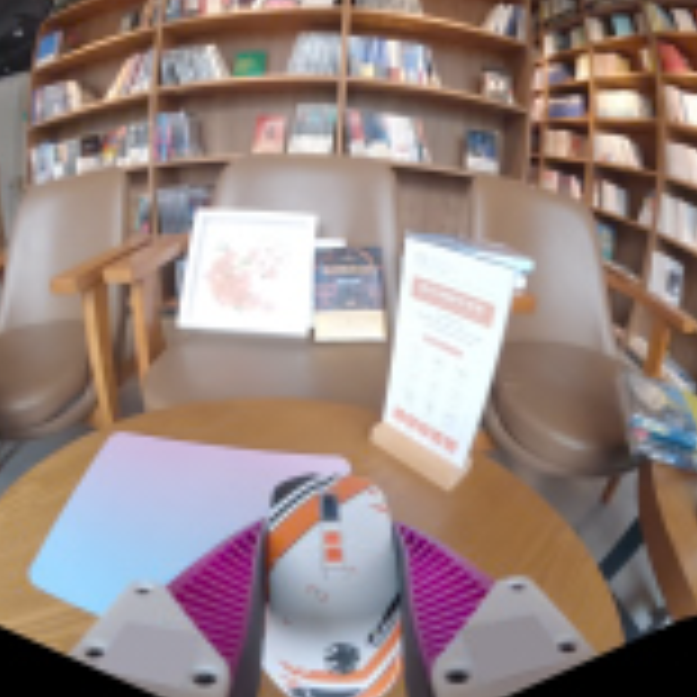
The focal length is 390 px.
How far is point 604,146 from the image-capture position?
6.555 feet

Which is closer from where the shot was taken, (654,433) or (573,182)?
(654,433)

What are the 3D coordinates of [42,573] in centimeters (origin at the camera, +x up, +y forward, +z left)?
(-18.0, 20.5, 25.2)

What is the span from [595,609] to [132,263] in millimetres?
829

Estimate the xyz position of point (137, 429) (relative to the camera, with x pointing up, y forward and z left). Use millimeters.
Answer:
(-87, 387, 235)

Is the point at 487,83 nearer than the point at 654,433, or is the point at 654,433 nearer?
the point at 654,433

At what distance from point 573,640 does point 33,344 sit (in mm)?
1068

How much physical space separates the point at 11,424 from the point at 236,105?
1.769 m

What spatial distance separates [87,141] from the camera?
147.4 cm

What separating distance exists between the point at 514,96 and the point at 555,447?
1.752m

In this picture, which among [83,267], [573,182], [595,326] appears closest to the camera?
[83,267]

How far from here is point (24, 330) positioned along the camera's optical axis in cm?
79.7

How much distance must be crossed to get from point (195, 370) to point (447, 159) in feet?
5.567

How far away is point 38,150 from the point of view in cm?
137.8

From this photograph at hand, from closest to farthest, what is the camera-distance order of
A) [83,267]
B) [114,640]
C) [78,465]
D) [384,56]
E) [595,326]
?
[114,640]
[78,465]
[83,267]
[595,326]
[384,56]

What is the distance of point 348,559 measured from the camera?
0.403 feet

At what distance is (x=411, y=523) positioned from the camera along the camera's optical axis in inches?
12.40

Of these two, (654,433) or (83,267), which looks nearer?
(654,433)

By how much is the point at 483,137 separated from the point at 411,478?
180.7 cm

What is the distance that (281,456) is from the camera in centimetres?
37.6

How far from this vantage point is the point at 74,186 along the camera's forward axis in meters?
0.841

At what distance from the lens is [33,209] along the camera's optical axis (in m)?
0.818

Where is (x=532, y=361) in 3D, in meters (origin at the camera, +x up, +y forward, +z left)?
(-0.025, 0.834, -0.423)
